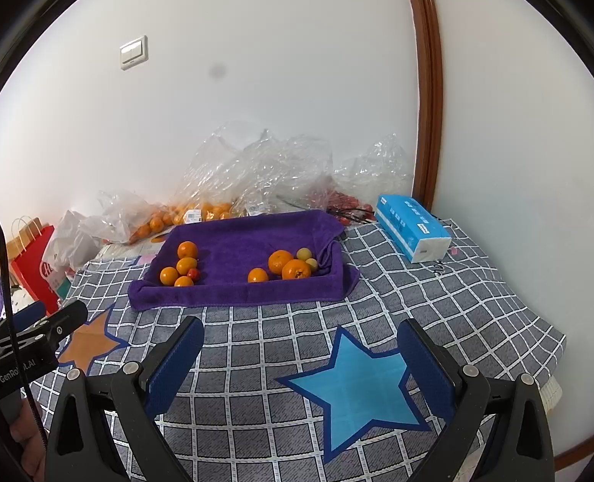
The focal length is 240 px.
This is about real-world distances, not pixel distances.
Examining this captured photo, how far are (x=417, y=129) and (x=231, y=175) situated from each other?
54.0 centimetres

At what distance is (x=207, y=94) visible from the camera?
47.7 centimetres

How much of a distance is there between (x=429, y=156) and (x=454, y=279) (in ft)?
1.377

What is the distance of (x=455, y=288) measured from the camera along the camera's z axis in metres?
0.312

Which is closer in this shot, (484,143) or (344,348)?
(344,348)

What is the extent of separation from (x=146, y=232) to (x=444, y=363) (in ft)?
2.107

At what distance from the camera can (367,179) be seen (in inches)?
21.06

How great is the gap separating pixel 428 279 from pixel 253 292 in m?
0.271

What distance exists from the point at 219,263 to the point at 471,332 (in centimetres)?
43.0

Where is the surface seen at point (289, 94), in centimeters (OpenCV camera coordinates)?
(-2.0, -36.6, 50.6)

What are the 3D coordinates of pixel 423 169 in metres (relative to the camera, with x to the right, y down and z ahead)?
(0.374, -0.216, 0.605)

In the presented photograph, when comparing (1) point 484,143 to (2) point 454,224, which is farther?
(2) point 454,224

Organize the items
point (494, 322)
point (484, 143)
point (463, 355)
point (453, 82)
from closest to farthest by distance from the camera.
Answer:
point (463, 355)
point (494, 322)
point (484, 143)
point (453, 82)

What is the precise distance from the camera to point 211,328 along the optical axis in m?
0.300

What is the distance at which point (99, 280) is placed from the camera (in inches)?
15.18

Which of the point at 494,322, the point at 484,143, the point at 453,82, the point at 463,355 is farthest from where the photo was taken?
the point at 453,82

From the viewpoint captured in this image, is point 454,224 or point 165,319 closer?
point 165,319

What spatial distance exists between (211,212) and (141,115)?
358 mm

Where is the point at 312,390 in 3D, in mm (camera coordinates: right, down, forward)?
(16, 158, 215)

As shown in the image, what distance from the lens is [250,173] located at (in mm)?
521

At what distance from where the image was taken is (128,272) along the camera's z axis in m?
0.407

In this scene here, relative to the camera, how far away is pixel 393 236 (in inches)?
16.65

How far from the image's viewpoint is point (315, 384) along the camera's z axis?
0.724 ft
